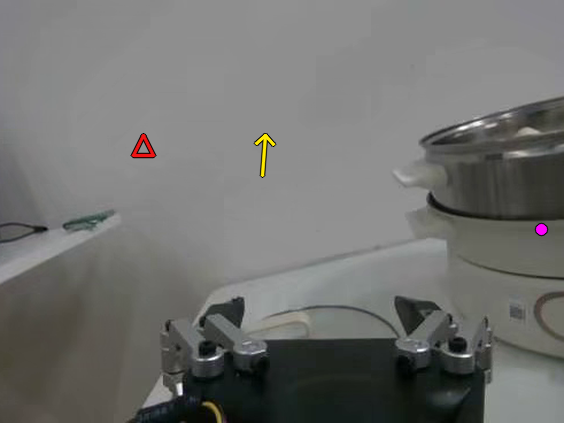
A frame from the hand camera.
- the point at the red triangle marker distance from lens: 75 cm.
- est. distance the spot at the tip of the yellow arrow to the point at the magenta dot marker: 51 cm.
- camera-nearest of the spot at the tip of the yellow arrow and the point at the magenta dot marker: The point at the magenta dot marker.
